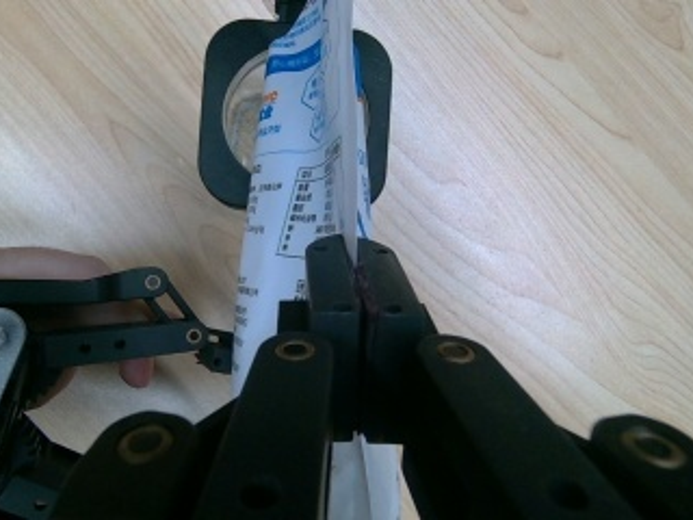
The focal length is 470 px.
Question: Determine whether the point at x=455, y=388 is located at a distance greater than 0.04 m from the camera.
Answer: Yep.

Question: How far back from the lens is the cup located at x=232, y=120?
Answer: 0.180 m.

Question: the depth at the point at x=587, y=369?
Answer: 0.292 m.

Question: What's the spatial distance between the cup located at x=232, y=120 and the point at x=587, y=369?
Answer: 0.249 m.

